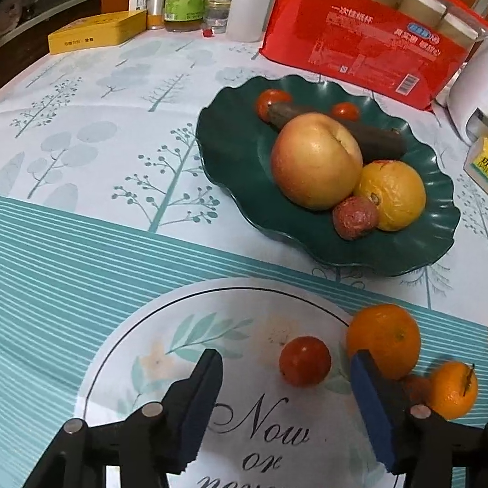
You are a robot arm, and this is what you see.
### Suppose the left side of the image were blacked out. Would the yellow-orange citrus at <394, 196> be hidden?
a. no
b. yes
a

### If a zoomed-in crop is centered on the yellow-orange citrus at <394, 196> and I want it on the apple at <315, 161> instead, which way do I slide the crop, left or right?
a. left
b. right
a

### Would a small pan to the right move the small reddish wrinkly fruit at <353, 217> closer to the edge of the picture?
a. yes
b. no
b

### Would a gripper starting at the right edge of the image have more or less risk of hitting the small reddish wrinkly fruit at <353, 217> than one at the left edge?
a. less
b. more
b

